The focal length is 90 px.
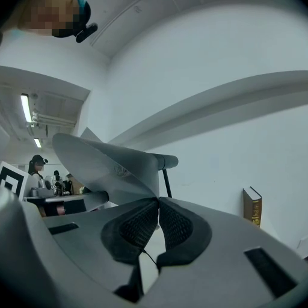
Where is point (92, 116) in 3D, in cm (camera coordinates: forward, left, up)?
(75.3, 58.9, 35.1)

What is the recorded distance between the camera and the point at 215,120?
0.453 metres

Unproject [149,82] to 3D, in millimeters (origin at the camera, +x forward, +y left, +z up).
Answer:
(533, 34, 493)

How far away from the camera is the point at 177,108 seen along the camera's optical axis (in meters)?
0.472

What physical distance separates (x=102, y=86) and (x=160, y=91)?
0.949 m

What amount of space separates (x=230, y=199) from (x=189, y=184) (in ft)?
0.866

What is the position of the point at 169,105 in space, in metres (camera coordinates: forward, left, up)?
(0.445, -0.079, 0.256)

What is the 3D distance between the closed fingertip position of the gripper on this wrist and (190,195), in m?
0.512

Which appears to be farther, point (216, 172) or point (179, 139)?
point (179, 139)

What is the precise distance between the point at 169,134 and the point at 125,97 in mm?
507

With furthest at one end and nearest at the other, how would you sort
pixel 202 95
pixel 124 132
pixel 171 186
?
pixel 124 132, pixel 171 186, pixel 202 95

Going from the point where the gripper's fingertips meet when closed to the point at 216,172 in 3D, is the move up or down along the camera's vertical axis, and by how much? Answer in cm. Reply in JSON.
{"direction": "down", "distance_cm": 5.3}

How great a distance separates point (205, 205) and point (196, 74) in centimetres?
74.4

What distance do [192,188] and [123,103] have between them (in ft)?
2.690

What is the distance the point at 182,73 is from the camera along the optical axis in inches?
15.64

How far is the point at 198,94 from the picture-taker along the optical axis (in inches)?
14.44

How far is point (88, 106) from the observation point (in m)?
0.770

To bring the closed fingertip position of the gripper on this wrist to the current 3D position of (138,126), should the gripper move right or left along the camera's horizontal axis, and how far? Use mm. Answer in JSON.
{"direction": "left", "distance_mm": 115}

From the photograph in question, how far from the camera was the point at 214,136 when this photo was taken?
1.501 feet

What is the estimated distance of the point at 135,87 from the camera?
0.621 meters

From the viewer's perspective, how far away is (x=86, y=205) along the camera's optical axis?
0.104 meters

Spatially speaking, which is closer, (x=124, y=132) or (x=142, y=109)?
(x=142, y=109)

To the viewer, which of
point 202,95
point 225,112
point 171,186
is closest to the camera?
point 202,95

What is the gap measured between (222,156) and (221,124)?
0.626 ft

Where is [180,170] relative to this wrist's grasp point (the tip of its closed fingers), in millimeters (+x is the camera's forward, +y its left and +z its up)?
(461, -172, -57)

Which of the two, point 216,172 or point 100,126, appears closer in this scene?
point 216,172

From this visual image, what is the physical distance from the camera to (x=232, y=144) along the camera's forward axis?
0.397m
